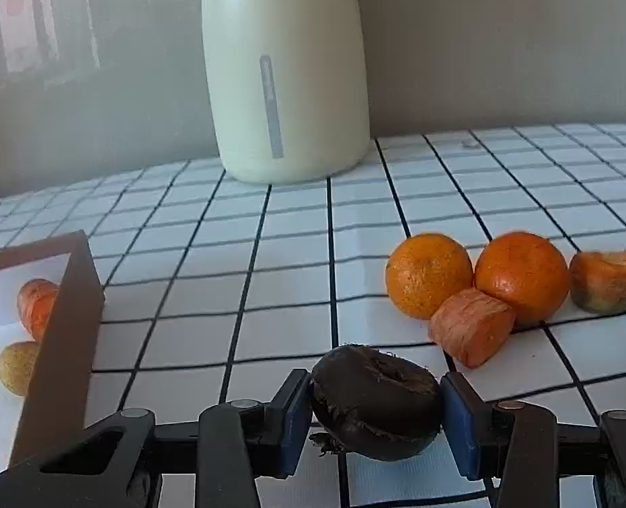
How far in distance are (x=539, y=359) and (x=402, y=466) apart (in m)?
0.078

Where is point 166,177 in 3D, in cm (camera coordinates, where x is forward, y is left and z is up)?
(46.7, 14.2, 7.3)

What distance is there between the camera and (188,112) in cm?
50.7

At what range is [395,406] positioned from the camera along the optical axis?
0.420ft

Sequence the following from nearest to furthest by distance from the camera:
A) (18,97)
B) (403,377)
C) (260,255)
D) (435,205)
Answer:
(403,377), (260,255), (435,205), (18,97)

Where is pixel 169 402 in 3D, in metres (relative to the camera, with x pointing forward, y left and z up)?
(0.202, 0.062, -0.062)

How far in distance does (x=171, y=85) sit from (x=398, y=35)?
0.782 feet

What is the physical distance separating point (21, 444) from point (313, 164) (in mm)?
307

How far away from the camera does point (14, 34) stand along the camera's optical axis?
462mm

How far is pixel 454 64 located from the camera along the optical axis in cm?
47.5

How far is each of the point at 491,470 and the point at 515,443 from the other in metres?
0.017

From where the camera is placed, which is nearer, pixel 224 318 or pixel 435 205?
pixel 224 318

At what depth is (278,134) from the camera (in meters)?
0.376

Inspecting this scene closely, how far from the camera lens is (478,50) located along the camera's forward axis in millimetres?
467

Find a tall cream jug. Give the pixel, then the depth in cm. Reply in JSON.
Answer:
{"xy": [284, 27], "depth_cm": 34.4}

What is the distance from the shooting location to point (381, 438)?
0.126m

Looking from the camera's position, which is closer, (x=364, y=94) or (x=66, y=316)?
(x=66, y=316)

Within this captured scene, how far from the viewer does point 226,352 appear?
8.95 inches
